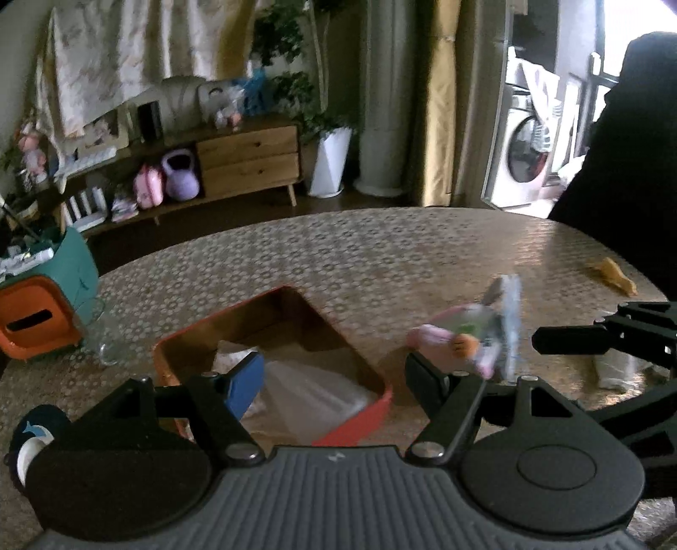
am i right that the plush toy at column 466, row 339 is further from camera than the point at column 408, row 179
Nope.
am i right that the point at column 501, row 283 is further from camera than the point at column 419, row 73
Nope.
am i right that the point at column 191, row 336 is further from camera than the point at column 165, row 120
Nope.
am i right that the point at column 177, row 326 is further from camera than the point at column 257, row 469
Yep.
